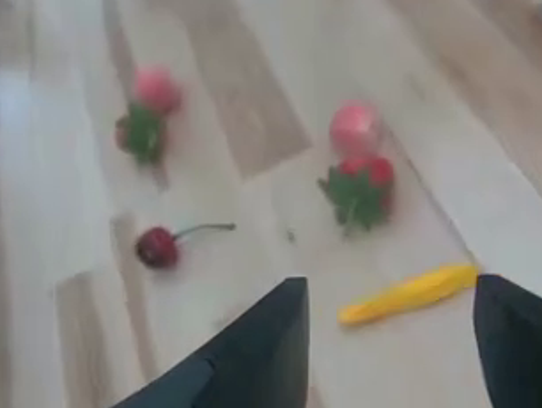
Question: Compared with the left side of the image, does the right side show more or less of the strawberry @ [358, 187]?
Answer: more

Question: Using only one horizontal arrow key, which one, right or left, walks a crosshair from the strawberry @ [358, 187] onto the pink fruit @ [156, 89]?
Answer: left

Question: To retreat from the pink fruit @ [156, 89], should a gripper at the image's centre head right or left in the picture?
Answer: right

